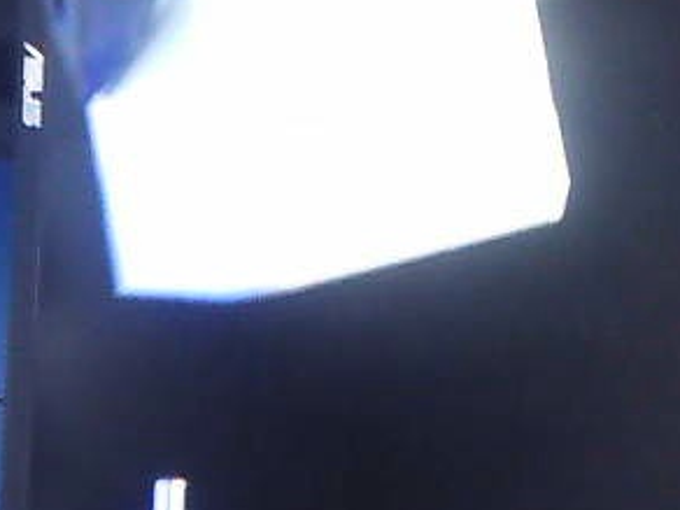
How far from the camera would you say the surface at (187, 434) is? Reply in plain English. The camera is 39.5 cm from the surface at (187, 434).
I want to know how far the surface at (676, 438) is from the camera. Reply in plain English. About 35.3 cm from the camera.
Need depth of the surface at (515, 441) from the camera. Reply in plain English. 36.5 cm or so.
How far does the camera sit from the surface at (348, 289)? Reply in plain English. 37.0 cm.
